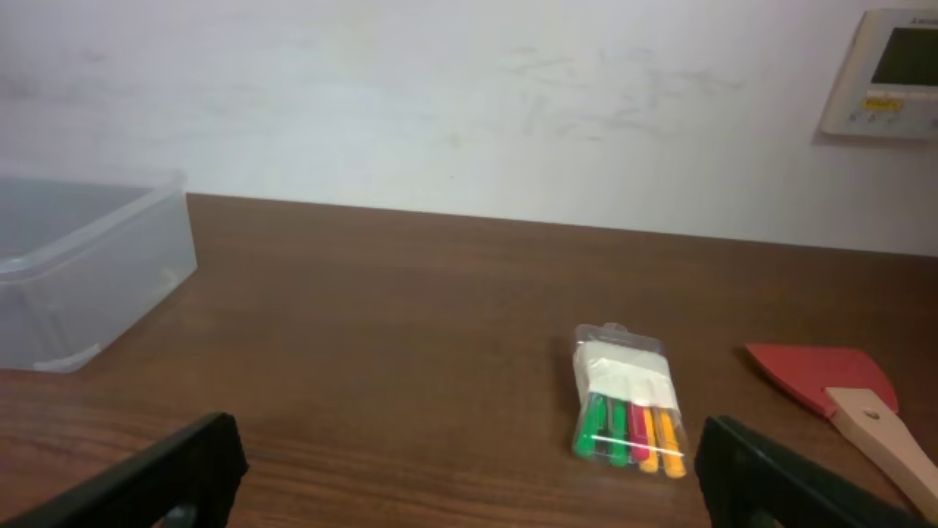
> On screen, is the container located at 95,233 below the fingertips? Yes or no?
no
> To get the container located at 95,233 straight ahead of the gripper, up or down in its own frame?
down
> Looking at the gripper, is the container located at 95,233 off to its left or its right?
left
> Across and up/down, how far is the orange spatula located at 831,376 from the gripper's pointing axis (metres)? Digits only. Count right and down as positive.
[+0.280, +0.158]
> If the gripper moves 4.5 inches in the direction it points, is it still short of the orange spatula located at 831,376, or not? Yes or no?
yes
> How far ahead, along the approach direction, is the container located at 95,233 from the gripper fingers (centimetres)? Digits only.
24.0
